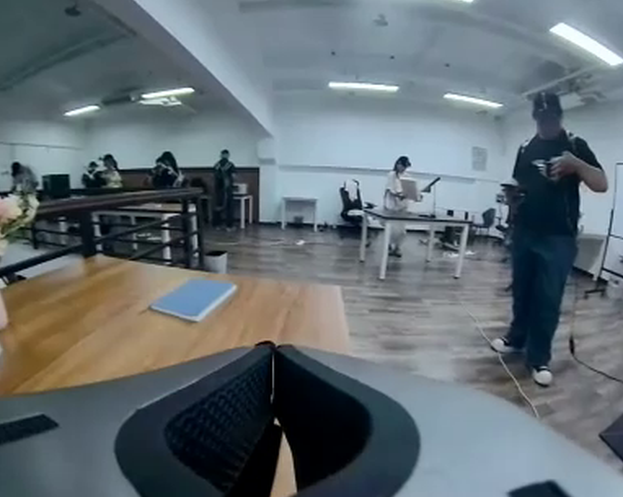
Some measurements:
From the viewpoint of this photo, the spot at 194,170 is 4.9 m away.
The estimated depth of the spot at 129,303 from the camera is 0.5 m.
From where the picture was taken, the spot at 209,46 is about 1.7 m away.
